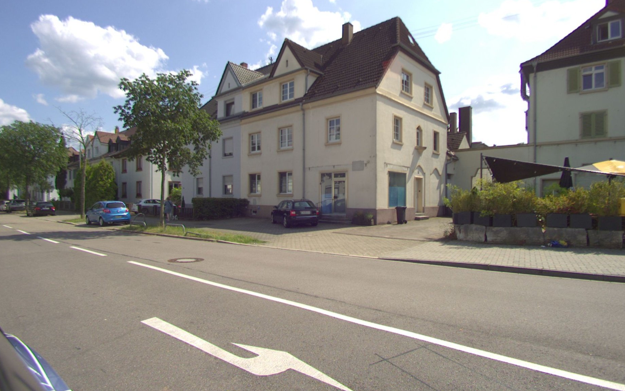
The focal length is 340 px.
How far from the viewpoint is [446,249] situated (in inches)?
404

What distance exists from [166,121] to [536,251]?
664 inches

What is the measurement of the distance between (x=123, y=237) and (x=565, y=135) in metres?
27.0

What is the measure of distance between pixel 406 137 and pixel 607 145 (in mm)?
12794

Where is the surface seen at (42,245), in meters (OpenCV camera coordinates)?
(-9.24, 1.65, 11.35)

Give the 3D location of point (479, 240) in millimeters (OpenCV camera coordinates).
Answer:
(5624, 1456, 11507)

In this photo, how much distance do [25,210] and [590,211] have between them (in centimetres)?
5080

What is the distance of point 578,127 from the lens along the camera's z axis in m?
22.4

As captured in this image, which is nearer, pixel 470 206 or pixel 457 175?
pixel 470 206

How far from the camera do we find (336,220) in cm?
1895

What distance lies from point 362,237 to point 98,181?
107 feet

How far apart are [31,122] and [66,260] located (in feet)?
137

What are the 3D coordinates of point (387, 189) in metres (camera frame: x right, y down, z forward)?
(4.19, -0.30, 18.95)

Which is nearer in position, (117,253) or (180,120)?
(117,253)

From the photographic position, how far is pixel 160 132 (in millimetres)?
15639

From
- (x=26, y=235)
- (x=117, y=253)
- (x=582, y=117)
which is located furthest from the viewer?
(x=582, y=117)

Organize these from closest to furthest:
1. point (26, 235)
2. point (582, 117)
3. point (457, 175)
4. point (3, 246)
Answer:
point (3, 246) < point (26, 235) < point (582, 117) < point (457, 175)

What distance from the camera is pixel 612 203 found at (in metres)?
9.80

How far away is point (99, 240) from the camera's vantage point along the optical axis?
13.2 metres

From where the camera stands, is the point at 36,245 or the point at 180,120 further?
the point at 180,120

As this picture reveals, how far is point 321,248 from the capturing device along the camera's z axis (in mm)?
11178

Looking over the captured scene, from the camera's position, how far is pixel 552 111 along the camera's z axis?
76.4ft

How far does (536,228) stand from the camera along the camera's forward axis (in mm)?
10646
